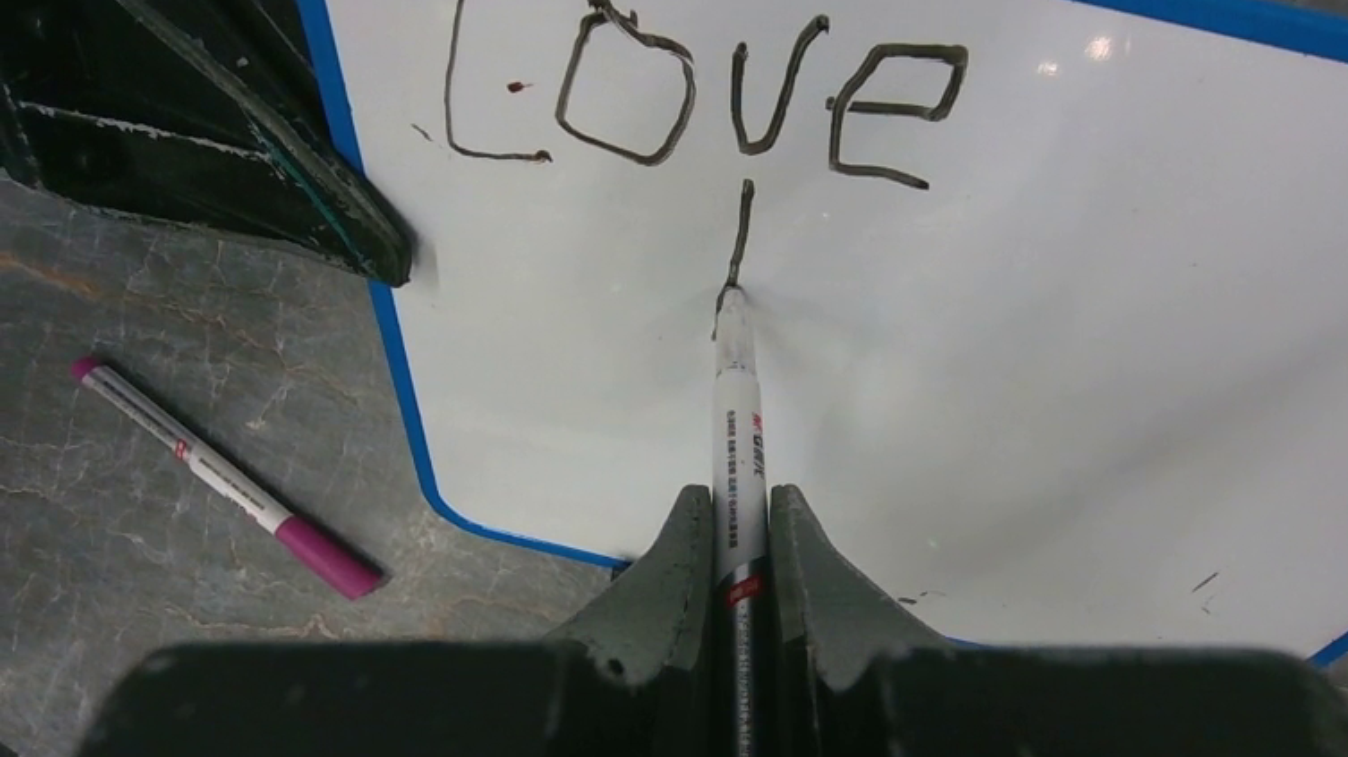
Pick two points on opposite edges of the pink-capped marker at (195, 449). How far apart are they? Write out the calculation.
Physical size ≈ 14.4 cm
Edges: (81, 358), (373, 591)
Size in pixels = √((373 - 81)² + (591 - 358)²) = 374 px
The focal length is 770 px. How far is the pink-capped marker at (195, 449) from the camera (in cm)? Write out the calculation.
Depth = focal length × physical size / size in pixels = 770 × 14.4 / 374 = 29.6 cm
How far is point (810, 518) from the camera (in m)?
0.122
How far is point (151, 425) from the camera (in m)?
0.286
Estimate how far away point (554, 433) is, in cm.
22.8
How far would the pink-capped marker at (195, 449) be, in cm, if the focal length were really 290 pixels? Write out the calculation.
Depth = focal length × physical size / size in pixels = 290 × 14.4 / 374 = 11.2 cm
